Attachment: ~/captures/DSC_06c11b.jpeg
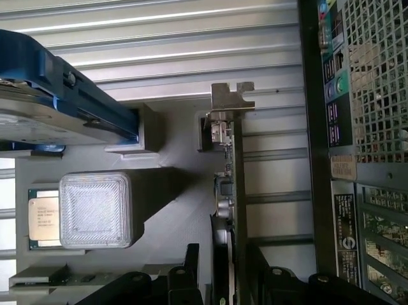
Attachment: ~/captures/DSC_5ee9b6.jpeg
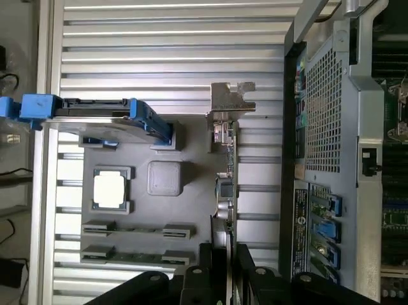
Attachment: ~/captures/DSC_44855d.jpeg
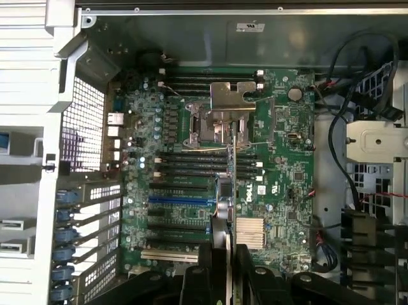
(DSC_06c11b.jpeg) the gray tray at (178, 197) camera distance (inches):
9.1
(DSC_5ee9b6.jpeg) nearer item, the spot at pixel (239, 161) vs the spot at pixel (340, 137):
spot at pixel (340, 137)
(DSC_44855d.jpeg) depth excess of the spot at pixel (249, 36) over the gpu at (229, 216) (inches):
6.1
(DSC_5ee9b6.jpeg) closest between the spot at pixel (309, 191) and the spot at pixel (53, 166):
spot at pixel (309, 191)
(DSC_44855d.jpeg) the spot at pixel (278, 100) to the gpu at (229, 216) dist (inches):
11.3
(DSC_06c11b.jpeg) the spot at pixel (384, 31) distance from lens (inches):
5.4
